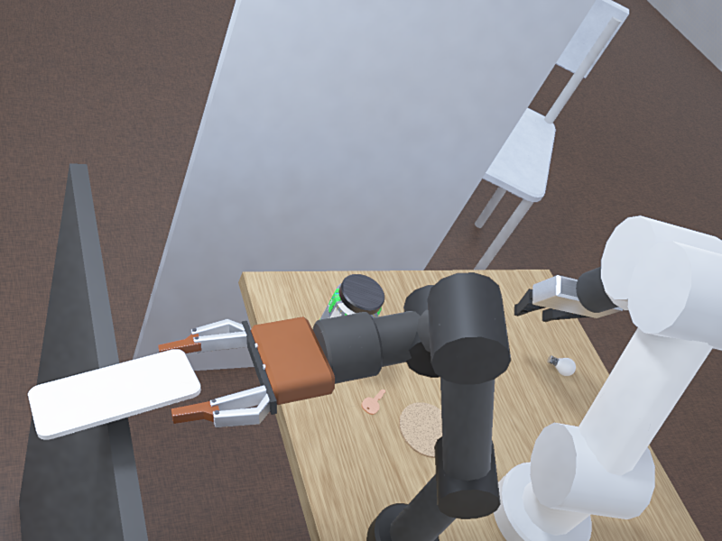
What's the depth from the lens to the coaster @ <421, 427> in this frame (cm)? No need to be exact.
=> roughly 113 cm
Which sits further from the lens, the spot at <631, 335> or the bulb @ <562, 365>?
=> the spot at <631, 335>
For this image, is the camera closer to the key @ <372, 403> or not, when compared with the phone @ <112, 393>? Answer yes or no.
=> no
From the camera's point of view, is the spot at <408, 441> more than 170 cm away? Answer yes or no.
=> no
